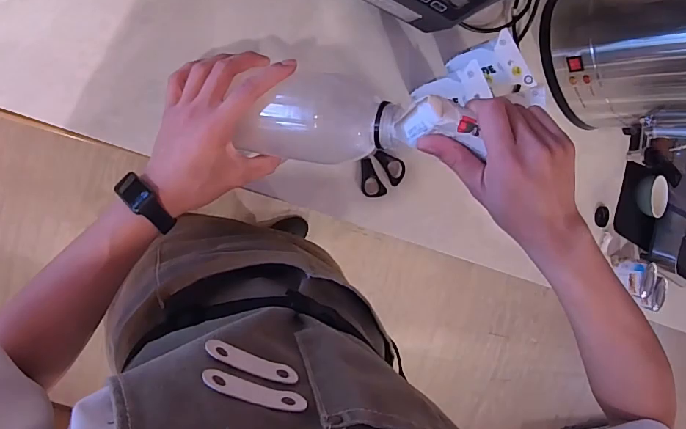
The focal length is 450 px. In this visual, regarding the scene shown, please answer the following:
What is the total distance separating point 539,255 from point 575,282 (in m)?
0.041

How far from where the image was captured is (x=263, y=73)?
36.6 centimetres

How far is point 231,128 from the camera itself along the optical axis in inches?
14.75

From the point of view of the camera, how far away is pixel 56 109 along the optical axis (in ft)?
1.375

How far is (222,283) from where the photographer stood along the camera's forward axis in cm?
41.8

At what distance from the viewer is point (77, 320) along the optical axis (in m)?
0.326

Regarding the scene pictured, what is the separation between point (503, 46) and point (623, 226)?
0.579 metres

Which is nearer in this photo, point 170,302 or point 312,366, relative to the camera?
point 312,366

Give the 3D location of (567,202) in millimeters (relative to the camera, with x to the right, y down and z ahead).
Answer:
(187, -9, 340)

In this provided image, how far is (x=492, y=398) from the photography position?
2.059 m

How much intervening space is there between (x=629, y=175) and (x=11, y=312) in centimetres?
104.9

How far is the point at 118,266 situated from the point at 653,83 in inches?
29.00

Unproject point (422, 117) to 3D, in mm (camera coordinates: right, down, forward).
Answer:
(61, -72, 333)

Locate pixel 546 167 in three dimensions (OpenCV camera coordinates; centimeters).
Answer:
(15.5, -3.3, 31.6)

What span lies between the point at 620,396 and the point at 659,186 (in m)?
0.668

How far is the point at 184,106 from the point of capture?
0.378 meters

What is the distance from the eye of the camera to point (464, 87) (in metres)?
0.503

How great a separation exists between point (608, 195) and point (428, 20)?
0.572 meters

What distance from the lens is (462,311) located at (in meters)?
1.840
